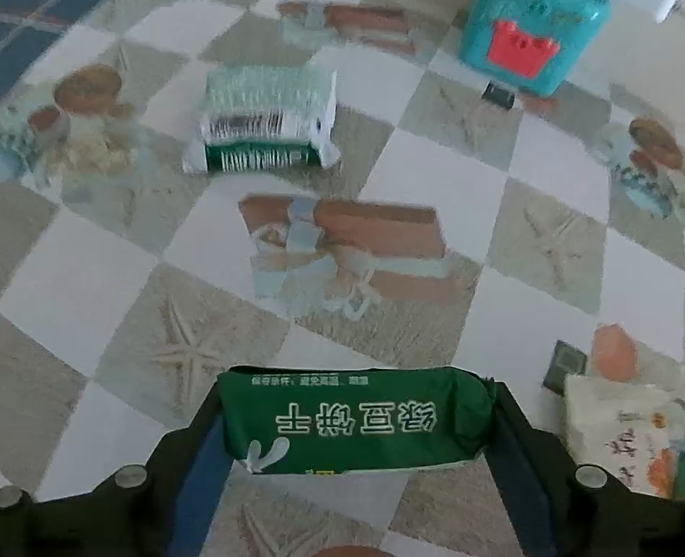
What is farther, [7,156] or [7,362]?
[7,156]

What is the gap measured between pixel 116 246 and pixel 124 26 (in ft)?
0.604

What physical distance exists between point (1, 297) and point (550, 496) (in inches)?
8.96

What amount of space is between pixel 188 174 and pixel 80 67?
13.3 centimetres

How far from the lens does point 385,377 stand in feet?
0.345

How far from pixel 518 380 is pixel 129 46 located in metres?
0.303

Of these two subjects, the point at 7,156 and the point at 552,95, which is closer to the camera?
the point at 7,156

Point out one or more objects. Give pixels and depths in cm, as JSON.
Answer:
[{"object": "checkered glossy tablecloth", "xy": [126, 285], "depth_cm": 17.9}]

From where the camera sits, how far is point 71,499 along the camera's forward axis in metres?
0.069

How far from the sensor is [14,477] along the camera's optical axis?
0.137 meters

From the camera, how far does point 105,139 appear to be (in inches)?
8.24

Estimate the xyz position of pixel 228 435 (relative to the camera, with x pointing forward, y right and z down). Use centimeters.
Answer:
(10.1, -2.8, 3.8)

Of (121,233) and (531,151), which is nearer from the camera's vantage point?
(121,233)

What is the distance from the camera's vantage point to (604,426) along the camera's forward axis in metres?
0.159

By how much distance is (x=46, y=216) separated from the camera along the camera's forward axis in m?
0.187

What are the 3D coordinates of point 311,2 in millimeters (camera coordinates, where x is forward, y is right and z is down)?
(276, -24, -199)

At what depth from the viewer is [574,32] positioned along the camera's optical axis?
20.3cm

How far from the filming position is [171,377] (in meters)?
0.166
